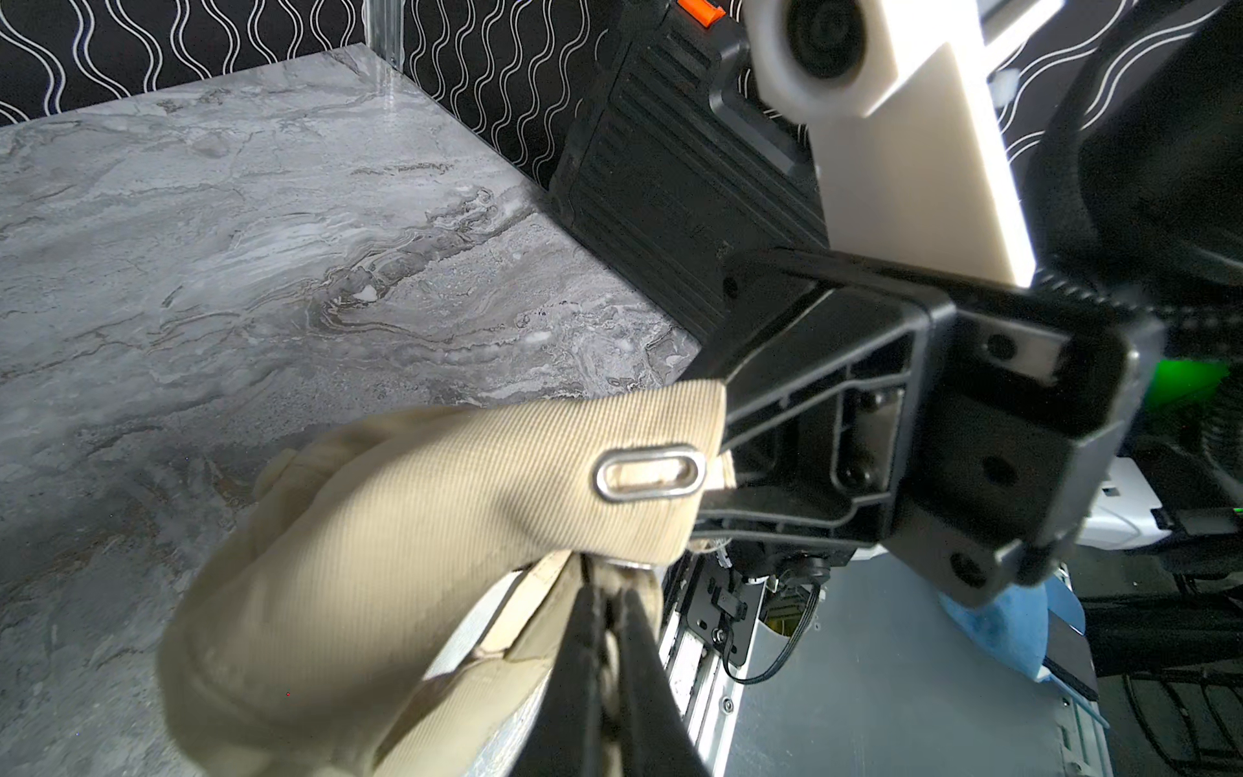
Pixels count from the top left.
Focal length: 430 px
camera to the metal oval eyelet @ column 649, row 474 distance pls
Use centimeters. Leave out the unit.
9.0
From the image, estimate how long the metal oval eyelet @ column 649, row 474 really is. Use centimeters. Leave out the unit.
2.4
